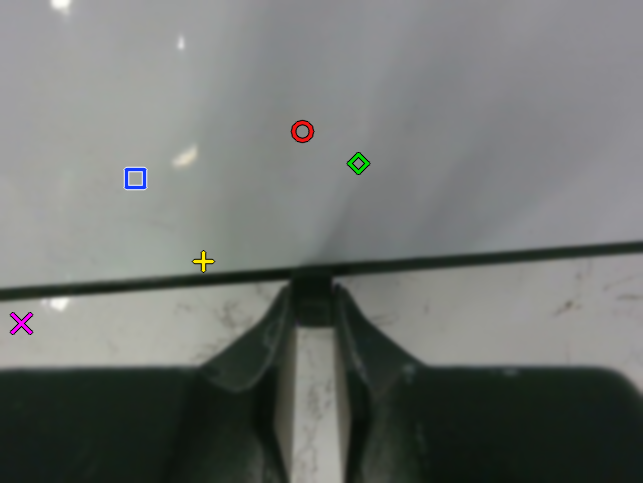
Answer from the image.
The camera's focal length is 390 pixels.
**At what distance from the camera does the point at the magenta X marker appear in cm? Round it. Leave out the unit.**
15

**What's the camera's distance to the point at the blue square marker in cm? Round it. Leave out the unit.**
15

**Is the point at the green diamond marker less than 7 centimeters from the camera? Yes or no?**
no

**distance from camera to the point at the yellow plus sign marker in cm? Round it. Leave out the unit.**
15

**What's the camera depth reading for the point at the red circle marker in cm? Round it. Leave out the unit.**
15

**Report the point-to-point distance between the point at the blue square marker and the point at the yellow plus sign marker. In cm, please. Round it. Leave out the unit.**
4

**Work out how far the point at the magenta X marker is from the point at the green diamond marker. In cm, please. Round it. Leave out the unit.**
15

